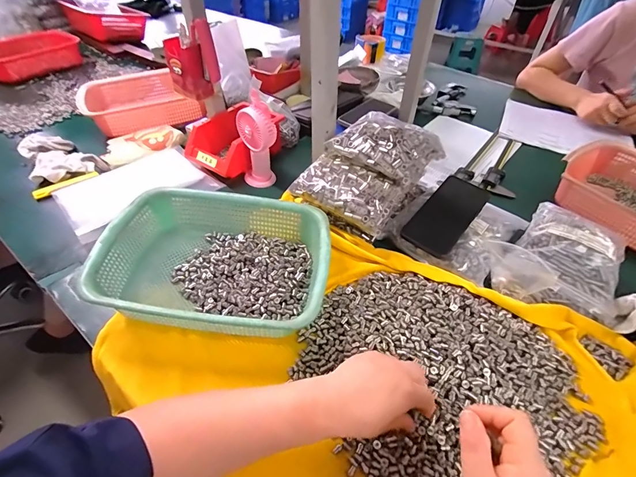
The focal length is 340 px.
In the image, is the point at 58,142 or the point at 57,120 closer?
the point at 58,142

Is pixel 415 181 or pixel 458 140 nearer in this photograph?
pixel 415 181

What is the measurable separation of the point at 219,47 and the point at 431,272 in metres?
0.68

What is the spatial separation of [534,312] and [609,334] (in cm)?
9.6

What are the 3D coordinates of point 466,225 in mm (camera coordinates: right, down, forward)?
(232, -20, 530)

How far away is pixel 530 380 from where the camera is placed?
1.336 ft

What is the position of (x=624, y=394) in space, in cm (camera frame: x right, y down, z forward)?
(35.4, 18.1, 39.2)

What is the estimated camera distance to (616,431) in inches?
14.57

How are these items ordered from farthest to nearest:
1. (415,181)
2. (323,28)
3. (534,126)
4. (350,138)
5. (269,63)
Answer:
(269,63) > (534,126) > (415,181) > (350,138) > (323,28)

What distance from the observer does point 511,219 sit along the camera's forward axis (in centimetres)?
59.0

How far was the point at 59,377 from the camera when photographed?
1180 mm

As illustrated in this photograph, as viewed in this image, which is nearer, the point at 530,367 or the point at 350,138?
the point at 530,367

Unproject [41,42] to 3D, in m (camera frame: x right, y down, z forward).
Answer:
(-0.912, -0.646, 1.118)

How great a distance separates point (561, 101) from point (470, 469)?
1.01 meters

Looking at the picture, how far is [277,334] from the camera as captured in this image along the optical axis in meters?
0.43

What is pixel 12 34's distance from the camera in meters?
1.17

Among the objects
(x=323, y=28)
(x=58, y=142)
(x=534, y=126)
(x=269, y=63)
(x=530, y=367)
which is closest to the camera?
(x=530, y=367)

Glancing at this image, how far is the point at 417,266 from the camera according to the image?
0.51 m

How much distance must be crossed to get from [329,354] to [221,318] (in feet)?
0.46

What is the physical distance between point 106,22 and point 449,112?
48.40 inches

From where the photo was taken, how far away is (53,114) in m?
0.88

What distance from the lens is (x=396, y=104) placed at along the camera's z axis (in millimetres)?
827

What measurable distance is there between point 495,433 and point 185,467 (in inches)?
9.88
